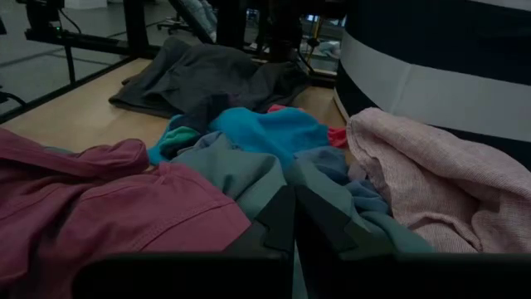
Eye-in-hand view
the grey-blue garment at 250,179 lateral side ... left
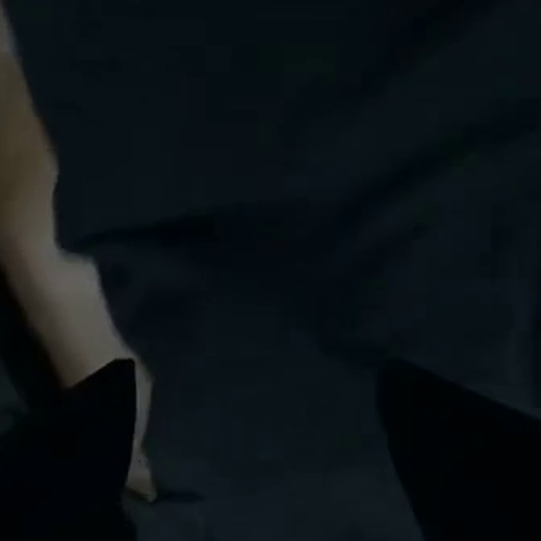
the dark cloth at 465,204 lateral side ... right
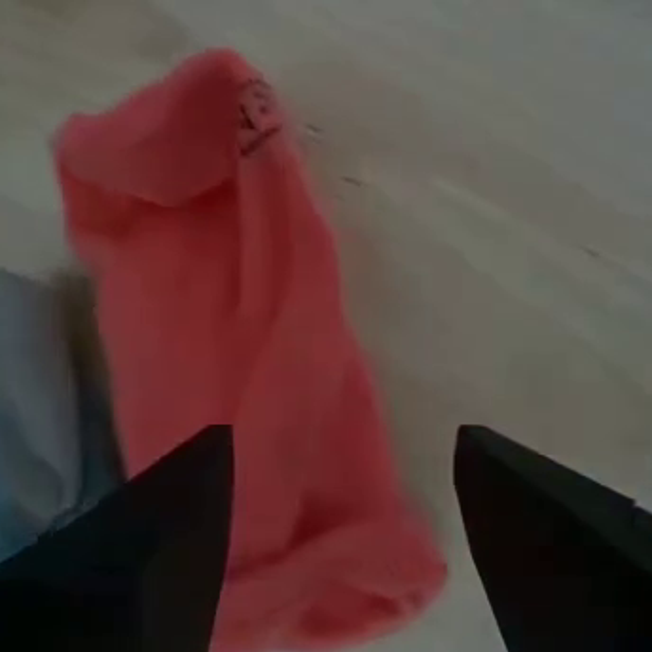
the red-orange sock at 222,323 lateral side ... left
